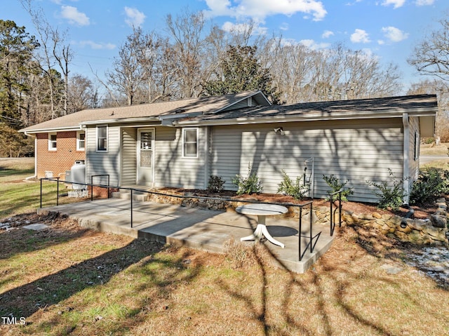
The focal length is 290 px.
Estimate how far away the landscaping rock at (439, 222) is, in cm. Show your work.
Endpoints: (430, 221), (446, 221)
True span: about 31.1 cm
Span in the image = 446 - 430 = 16 px
Distance = focal length * true span / span in the image = 290 * 31.1 / 16 = 563.7 cm
